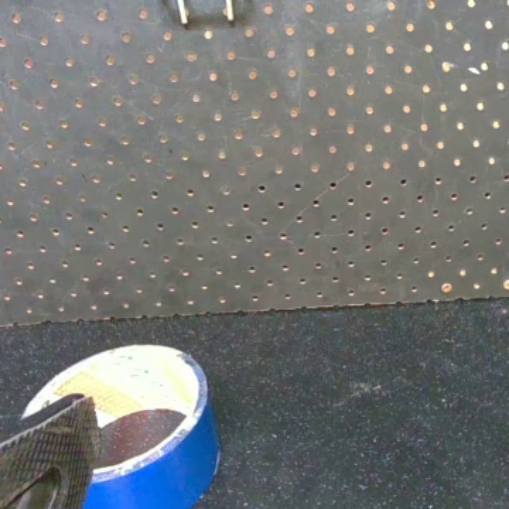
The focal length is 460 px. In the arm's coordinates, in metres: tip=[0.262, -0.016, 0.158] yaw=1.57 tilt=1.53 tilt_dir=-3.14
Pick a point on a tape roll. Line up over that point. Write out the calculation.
Tape roll: at (142, 381)
Spot straight below the gripper: below the picture
Offset right in the picture ≈ -0.114 m
Offset up in the picture ≈ 0.134 m
Picture right, in the arm's axes = (cos(yaw), sin(yaw)) = (cos(1.57), sin(1.57)) = (0.001, 1.000)
Picture up, in the arm's axes = (-sin(yaw), cos(yaw)) = (-1.000, 0.001)
Move = offset right · picture right + offset up · picture up = -0.114 · (0.001, 1.000) + 0.134 · (-1.000, 0.001) = (-0.134, -0.114) m
New position = tip + move = (0.262, -0.016) + (-0.134, -0.114) = (0.128, -0.130) m
Length of the move = √((-0.134)² + (-0.114)²) = 0.176 m
Lined up before the move (within 0.02 m)? 0.176 ≥ 0.02, so no
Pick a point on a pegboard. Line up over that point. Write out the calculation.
Pegboard: at (337, 153)
Spot straight below the gripper: below the picture
Offset right in the picture ≈ 0.008 m
Offset up in the picture ≈ 0.240 m
Picture right, in the arm's axes = (cos(yaw), sin(yaw)) = (cos(1.57), sin(1.57)) = (0.001, 1.000)
Picture up, in the arm's axes = (-sin(yaw), cos(yaw)) = (-1.000, 0.001)
Move = offset right · picture right + offset up · picture up = 0.008 · (0.001, 1.000) + 0.240 · (-1.000, 0.001) = (-0.240, 0.008) m
New position = tip + move = (0.262, -0.016) + (-0.240, 0.008) = (0.022, -0.008) m
Length of the move = √((-0.240)² + 0.008²) = 0.240 m
Lined up before the move (within 0.02 m)? 0.240 ≥ 0.02, so no
